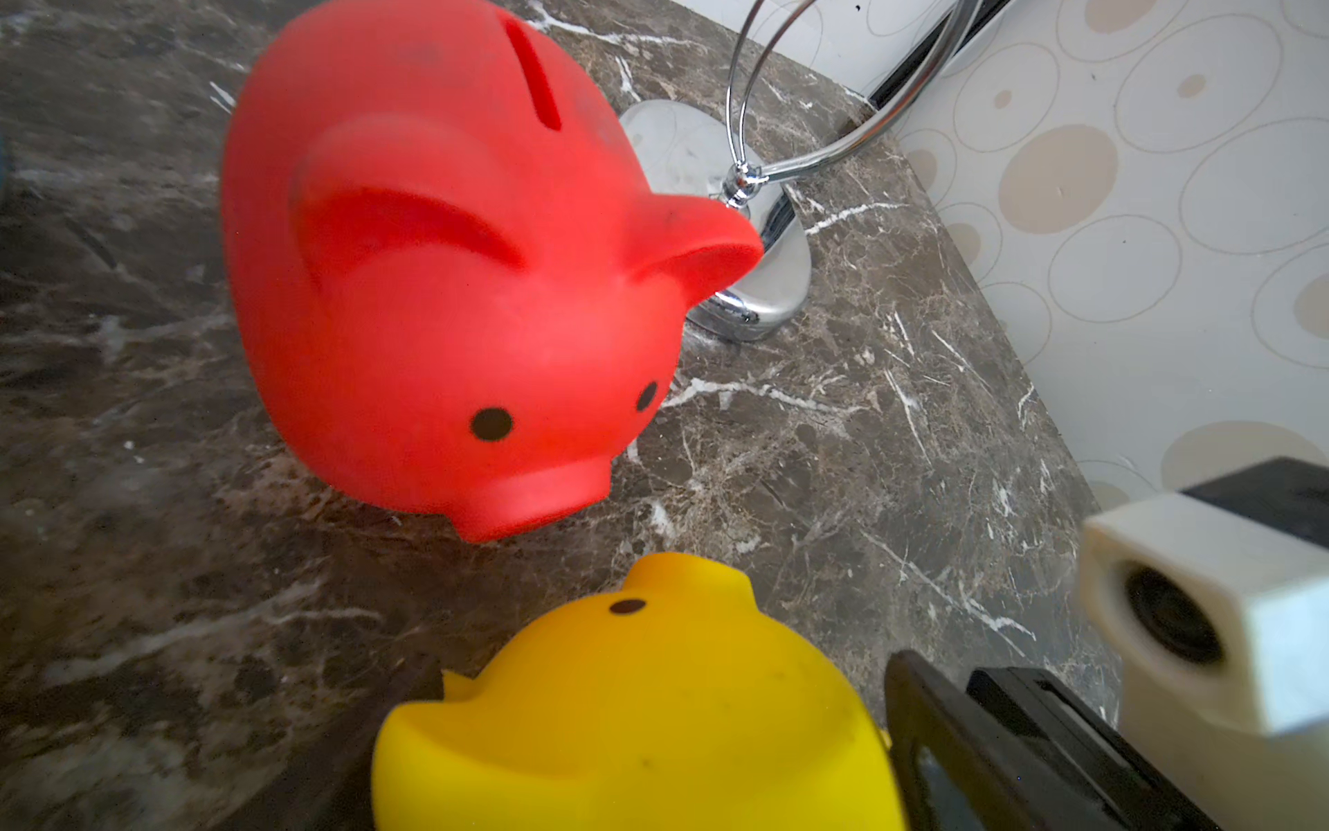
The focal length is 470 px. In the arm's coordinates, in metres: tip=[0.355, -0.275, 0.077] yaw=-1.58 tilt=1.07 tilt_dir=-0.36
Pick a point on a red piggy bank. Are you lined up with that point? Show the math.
Red piggy bank: pixel (468, 272)
Where the gripper would land if it went straight down: (543, 681)
Error right in the image ≈ -0.053 m
Error up in the image ≈ 0.053 m
Image right, in the arm's axes = (cos(yaw), sin(yaw)) = (cos(-1.58), sin(-1.58)) = (-0.009, -1.000)
Image up, in the arm's axes = (-sin(yaw), cos(yaw)) = (1.000, -0.009)
Move = error right * image right + error up * image up = -0.053 * (-0.009, -1.000) + 0.053 * (1.000, -0.009) = (0.053, 0.053) m
Target = tip + move = (0.355, -0.275) + (0.053, 0.053) = (0.408, -0.222) m
Length of the move = sqrt(0.053^2 + 0.053^2) = 0.075 m
Lined up (within 0.02 m)? 0.075 >= 0.02, so no
